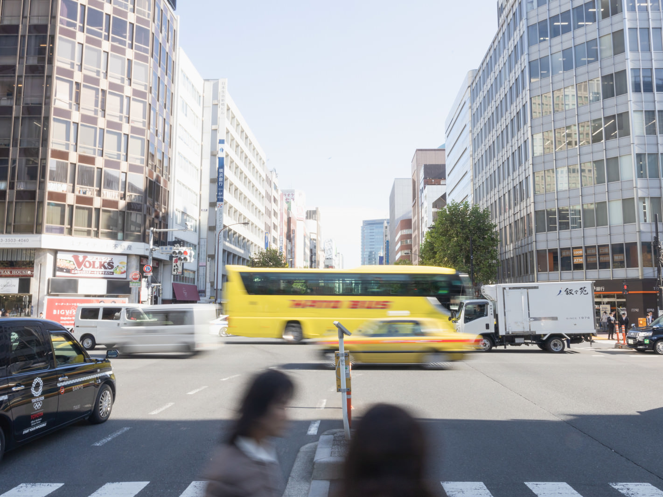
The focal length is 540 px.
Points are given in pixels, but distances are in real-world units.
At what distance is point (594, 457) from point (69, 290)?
37944mm

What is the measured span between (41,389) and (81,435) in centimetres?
155

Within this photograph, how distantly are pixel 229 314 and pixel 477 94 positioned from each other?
56459 mm

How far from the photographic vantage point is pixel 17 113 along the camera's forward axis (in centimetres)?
3864

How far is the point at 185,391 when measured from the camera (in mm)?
12392

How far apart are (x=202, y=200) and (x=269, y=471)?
6152 cm

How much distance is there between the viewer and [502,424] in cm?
883

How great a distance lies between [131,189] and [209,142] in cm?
2254

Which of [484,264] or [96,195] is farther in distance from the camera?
[484,264]

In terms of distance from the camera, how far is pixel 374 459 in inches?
80.4

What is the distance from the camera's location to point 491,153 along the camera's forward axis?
211 feet

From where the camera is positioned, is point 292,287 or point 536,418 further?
point 292,287

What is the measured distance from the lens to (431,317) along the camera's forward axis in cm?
2517

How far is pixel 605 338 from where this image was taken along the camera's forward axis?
36182mm

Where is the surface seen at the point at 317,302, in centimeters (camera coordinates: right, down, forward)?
(-69, 261, 2603)

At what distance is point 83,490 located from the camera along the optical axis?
225 inches

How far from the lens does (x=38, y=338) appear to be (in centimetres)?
738

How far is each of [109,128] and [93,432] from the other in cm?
3758

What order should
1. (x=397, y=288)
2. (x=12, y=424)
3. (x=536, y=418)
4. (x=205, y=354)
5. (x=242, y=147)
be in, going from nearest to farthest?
(x=12, y=424)
(x=536, y=418)
(x=205, y=354)
(x=397, y=288)
(x=242, y=147)

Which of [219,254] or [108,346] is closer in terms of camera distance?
[108,346]

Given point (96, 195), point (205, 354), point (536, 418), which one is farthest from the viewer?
point (96, 195)

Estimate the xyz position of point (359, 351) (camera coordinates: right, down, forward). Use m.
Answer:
(0.86, 3.12, 16.18)

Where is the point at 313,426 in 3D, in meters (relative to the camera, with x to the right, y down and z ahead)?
(-0.28, 2.86, 8.63)
